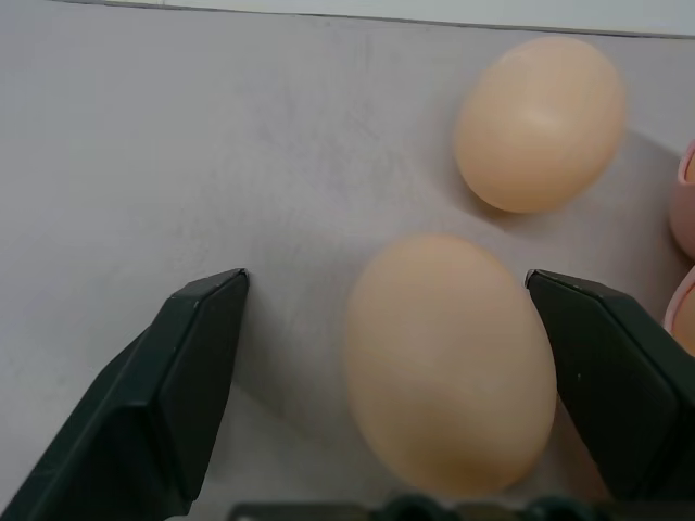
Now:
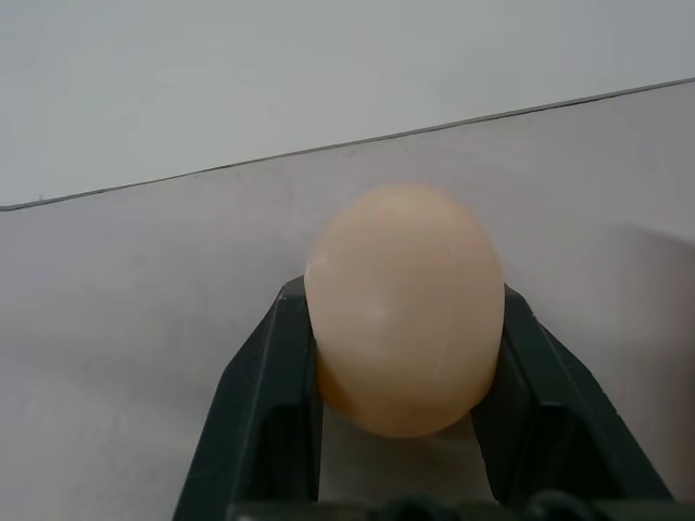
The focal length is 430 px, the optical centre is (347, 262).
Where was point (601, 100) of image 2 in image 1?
[671, 34]
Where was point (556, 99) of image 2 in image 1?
[631, 24]
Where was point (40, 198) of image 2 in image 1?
out of view
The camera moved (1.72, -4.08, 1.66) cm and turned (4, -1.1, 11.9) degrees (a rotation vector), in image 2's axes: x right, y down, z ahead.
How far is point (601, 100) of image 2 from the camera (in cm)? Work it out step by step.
Match in image 1: (671, 34)
Lens distortion: small
Corrected for the turn = (671, 34) rotated by (-4, 1.1, -11.9) degrees = (621, 8)
Shift in y = 8 - 100 = -92 px
Pixels from centre = 8 - 262 = -254 px
Depth = (focal length * move down - pixels from centre * move ahead) / shift = (430 * (-4.08) - (-254) * 1.66) / (-92) = (-1754.4 - (-421.64)) / (-92) = -1332.76 / (-92) = 14.5 cm
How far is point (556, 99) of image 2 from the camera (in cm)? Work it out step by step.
Match in image 1: (631, 24)
Lens distortion: small
Corrected for the turn = (631, 24) rotated by (-4, 1.1, -11.9) degrees = (580, 7)
Shift in y = 7 - 99 = -92 px
Pixels from centre = 7 - 262 = -255 px
Depth = (focal length * move down - pixels from centre * move ahead) / shift = (430 * (-4.08) - (-255) * 1.66) / (-92) = (-1754.4 - (-423.3)) / (-92) = -1331.1 / (-92) = 14.5 cm
